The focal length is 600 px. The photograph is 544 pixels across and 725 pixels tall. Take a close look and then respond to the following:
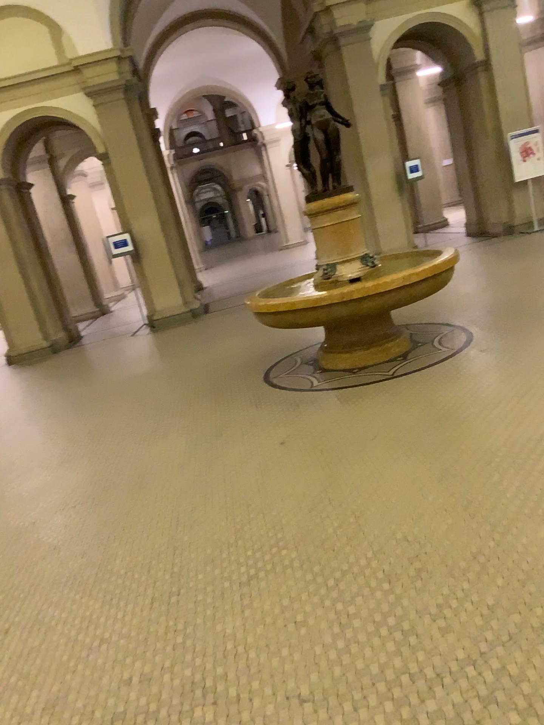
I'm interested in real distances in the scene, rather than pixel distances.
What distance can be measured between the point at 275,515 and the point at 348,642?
108 centimetres

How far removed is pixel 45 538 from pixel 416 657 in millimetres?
2405

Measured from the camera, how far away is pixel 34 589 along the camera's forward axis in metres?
3.00

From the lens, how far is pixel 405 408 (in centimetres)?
416

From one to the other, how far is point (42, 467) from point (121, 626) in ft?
8.27

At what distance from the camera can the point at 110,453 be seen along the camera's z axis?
4672mm

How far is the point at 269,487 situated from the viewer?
3.47 meters

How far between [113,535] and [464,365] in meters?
2.87

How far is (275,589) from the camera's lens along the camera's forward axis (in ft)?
8.18

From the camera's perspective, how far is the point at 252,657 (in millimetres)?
2141

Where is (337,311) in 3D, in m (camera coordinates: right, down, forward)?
(0.52, -0.34, 4.70)

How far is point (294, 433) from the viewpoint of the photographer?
13.8ft

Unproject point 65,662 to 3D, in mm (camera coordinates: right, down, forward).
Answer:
(-816, 1225, 2389)

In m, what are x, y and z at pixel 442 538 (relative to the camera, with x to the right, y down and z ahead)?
(0.73, 0.78, 2.57)

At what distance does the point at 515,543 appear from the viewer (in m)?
2.39

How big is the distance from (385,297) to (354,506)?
2.18 m

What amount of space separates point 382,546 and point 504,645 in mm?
746

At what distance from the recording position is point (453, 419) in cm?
377
